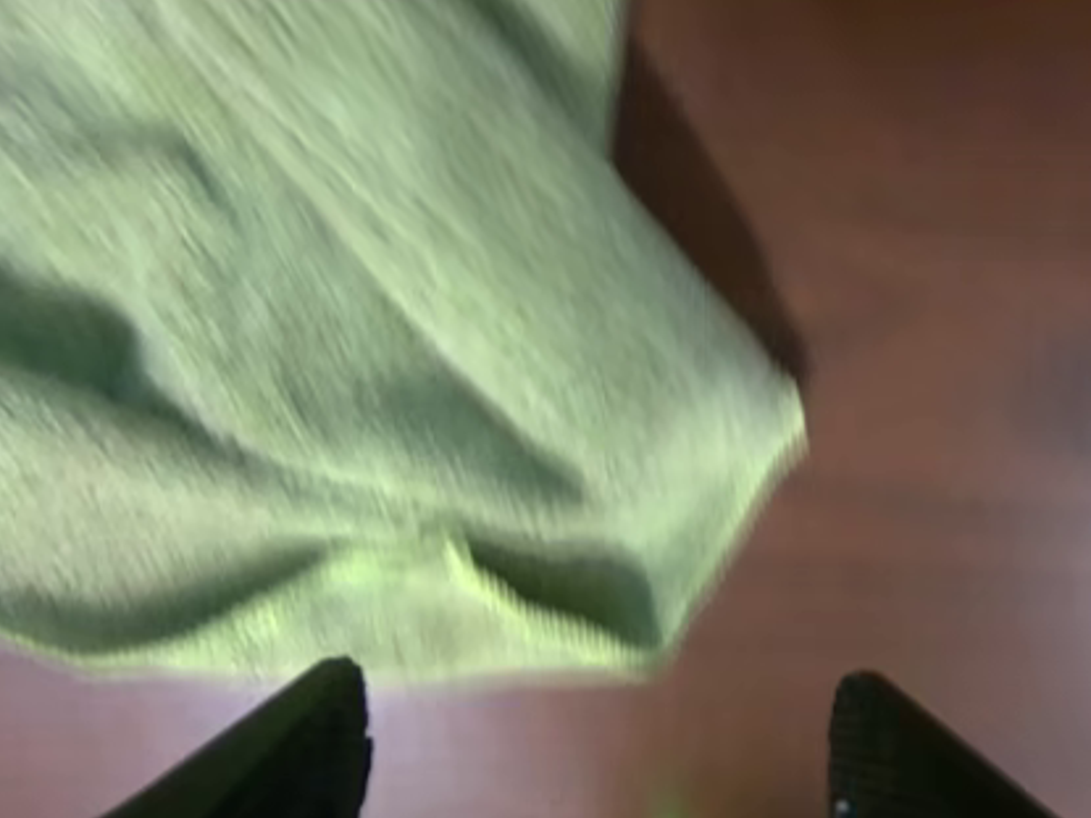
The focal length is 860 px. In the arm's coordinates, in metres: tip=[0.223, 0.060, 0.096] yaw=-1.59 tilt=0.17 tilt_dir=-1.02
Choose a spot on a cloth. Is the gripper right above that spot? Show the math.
Cloth: pixel (269, 385)
Going straight down, the gripper lands at: (532, 411)
Gap right in the picture ≈ -0.058 m
Gap up in the picture ≈ 0.009 m
Picture right, in the arm's axes = (cos(yaw), sin(yaw)) = (cos(-1.59), sin(-1.59)) = (-0.019, -1.000)
Picture up, in the arm's axes = (-sin(yaw), cos(yaw)) = (1.000, -0.019)
Move = gap right × picture right + gap up × picture up = -0.058 × (-0.019, -1.000) + 0.009 × (1.000, -0.019) = (0.010, 0.058) m
New position = tip + move = (0.223, 0.060) + (0.010, 0.058) = (0.233, 0.118) m
Length of the move = √(0.010² + 0.058²) = 0.059 m
Lined up (within 0.02 m)? 0.059 ≥ 0.02, so no
